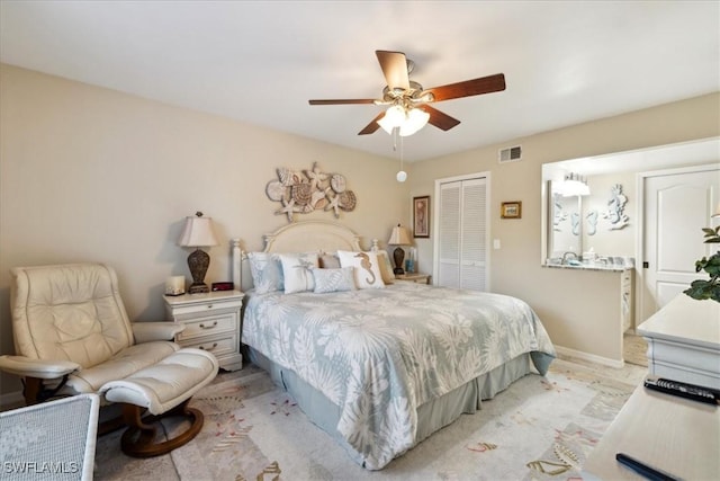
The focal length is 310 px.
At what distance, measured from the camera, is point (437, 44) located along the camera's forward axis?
2.05 metres

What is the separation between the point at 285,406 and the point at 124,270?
1916 millimetres

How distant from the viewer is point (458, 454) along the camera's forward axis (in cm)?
189

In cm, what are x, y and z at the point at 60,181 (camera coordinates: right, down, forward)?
(-247, -48, 256)

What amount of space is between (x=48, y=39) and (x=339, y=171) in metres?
2.92

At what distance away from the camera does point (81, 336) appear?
224 centimetres

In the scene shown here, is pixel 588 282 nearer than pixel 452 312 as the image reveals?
No

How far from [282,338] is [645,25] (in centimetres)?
315

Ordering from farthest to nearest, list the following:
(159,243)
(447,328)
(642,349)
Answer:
(642,349) → (159,243) → (447,328)

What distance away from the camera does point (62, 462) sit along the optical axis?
3.41 feet

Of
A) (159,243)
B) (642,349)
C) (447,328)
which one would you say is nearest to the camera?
(447,328)

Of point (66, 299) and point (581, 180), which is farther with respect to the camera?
point (581, 180)

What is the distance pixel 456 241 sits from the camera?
4.61 metres

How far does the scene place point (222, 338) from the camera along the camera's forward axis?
297cm

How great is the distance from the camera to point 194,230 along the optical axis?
2.98m

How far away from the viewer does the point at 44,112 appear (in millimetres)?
2496

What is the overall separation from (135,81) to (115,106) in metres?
0.38

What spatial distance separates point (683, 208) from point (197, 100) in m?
5.56

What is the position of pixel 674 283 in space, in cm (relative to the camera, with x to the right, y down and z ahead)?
(380, 52, 376)

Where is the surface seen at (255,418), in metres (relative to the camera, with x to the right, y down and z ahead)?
(-0.76, 1.30, 2.26)

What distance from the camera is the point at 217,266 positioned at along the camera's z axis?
3391 mm

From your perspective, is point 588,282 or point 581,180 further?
point 581,180

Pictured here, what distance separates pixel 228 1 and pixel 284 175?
2164 mm
